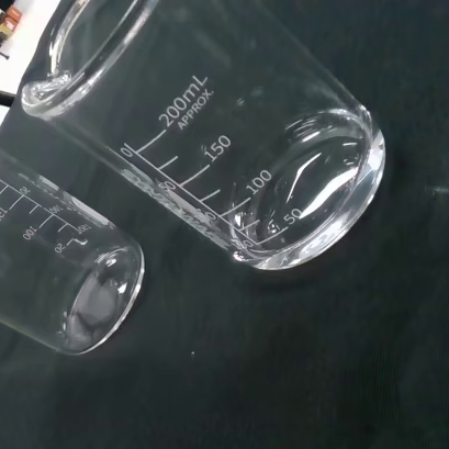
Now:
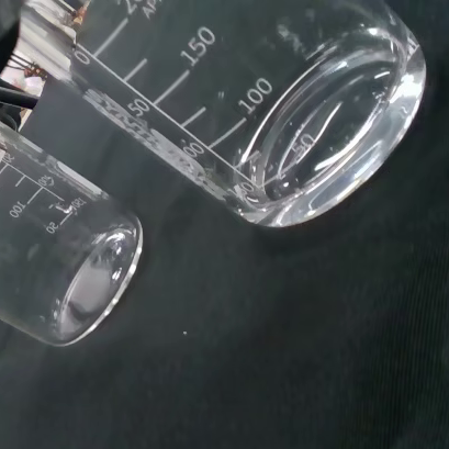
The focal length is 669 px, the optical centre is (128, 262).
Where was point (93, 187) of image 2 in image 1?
[100, 217]
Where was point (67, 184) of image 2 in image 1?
[76, 214]
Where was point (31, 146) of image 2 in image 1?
[48, 184]
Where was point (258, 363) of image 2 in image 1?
[258, 384]
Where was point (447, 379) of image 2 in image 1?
[403, 406]
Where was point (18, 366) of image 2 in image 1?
[29, 369]
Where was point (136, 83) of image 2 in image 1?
[166, 171]
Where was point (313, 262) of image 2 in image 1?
[299, 304]
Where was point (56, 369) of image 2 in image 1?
[70, 375]
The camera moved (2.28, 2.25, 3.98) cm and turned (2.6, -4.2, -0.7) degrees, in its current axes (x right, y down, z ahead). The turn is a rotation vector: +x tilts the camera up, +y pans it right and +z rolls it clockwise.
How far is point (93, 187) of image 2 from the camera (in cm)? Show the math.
Same point in image 1: (100, 217)
Lens distortion: small
With the camera's turn undone = (100, 217) rotated by (-2.6, 4.2, 0.7) degrees = (149, 247)
Disparity in y = 247 - 187 = 60 px
Pixels from centre = 247 - 262 = -15 px
Depth = (focal length · move down - pixels from centre · move ahead) / disparity = (669 · 2.25 - (-15) · 3.98) / 60 = (1505.25 - (-59.7)) / 60 = 1564.95 / 60 = 26.1 cm
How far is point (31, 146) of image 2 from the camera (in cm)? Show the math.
Same point in image 1: (48, 184)
Lens distortion: small
With the camera's turn undone = (48, 184) rotated by (-2.6, 4.2, 0.7) degrees = (98, 214)
Disparity in y = 214 - 146 = 68 px
Pixels from centre = 214 - 262 = -48 px
Depth = (focal length · move down - pixels from centre · move ahead) / disparity = (669 · 2.25 - (-48) · 3.98) / 68 = (1505.25 - (-191.04)) / 68 = 1696.29 / 68 = 24.9 cm
